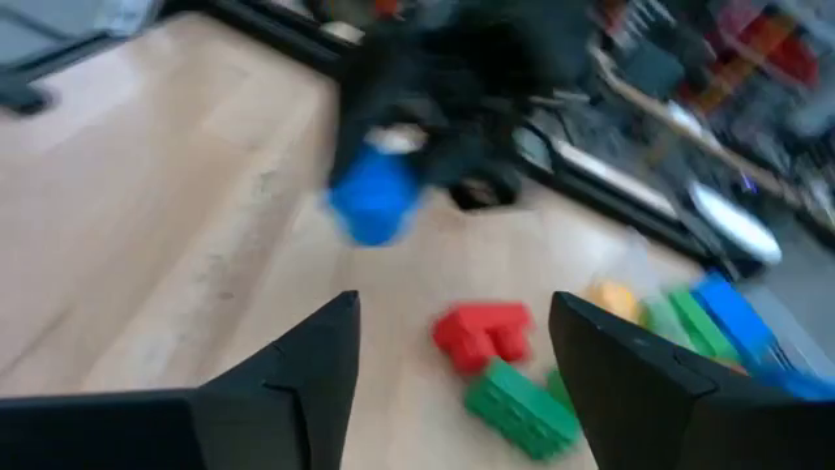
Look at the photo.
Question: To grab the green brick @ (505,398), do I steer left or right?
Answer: Right.

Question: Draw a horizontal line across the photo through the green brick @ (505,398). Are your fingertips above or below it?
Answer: Above.

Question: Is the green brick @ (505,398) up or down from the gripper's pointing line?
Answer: Down.

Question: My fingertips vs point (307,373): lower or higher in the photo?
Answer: Higher.

